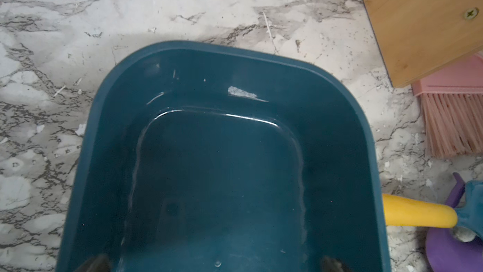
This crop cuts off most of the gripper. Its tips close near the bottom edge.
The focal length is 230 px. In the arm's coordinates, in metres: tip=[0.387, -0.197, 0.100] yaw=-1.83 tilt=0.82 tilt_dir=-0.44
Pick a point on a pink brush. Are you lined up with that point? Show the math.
Pink brush: at (471, 121)
Going straight down, the gripper lands at: (193, 249)
Offset right in the picture: about 0.283 m
Offset up in the picture: about 0.109 m
Picture right, in the arm's axes = (cos(yaw), sin(yaw)) = (cos(-1.83), sin(-1.83)) = (-0.256, -0.967)
Picture up, in the arm's axes = (-sin(yaw), cos(yaw)) = (0.967, -0.256)
Move = offset right * picture right + offset up * picture up = 0.283 * (-0.256, -0.967) + 0.109 * (0.967, -0.256) = (0.033, -0.302) m
Goal = tip + move = (0.387, -0.197) + (0.033, -0.302) = (0.420, -0.499) m
Length of the move = sqrt(0.033^2 + (-0.302)^2) = 0.304 m
Lined up (within 0.02 m)? 0.304 >= 0.02, so no
